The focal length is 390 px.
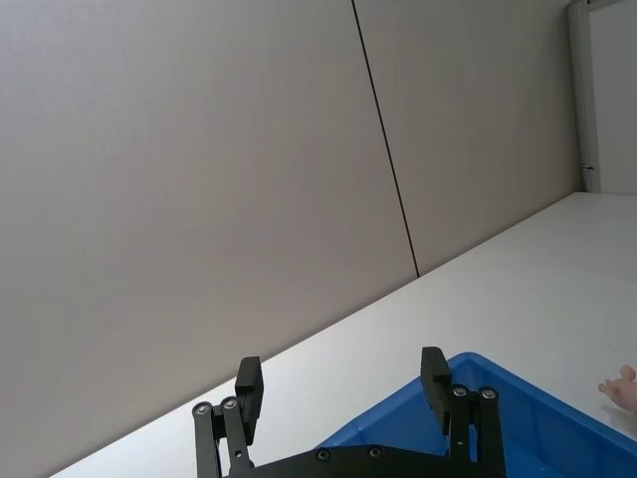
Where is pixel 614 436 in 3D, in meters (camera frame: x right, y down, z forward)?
(0.177, 0.122, 0.234)

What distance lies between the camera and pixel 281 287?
533 millimetres

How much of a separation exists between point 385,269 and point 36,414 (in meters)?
0.471

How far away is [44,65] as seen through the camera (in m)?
0.385

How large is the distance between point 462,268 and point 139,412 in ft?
1.646

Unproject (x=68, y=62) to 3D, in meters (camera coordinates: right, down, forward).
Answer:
(-0.255, -0.173, 0.393)

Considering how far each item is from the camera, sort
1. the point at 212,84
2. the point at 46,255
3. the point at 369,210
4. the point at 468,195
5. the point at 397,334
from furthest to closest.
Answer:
the point at 468,195 > the point at 369,210 > the point at 397,334 > the point at 212,84 > the point at 46,255

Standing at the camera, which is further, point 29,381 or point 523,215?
point 523,215

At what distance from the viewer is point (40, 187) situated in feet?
1.278

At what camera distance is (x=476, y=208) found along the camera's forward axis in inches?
26.88

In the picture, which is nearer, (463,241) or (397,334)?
(397,334)

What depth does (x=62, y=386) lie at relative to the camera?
42.2 cm

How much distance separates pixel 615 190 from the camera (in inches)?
28.69

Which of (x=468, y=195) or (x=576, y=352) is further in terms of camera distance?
(x=468, y=195)

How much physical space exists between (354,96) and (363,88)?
0.018m

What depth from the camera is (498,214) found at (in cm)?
71.0

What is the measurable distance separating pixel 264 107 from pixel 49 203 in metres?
0.260

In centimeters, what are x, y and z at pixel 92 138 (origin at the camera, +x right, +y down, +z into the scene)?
(-24.0, -9.9, 40.9)

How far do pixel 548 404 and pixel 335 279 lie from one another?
0.338m

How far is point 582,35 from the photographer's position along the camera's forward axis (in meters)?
0.674

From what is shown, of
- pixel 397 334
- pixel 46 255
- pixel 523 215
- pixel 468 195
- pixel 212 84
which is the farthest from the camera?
pixel 523 215

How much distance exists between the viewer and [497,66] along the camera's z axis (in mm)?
645

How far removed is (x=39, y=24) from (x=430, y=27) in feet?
1.614
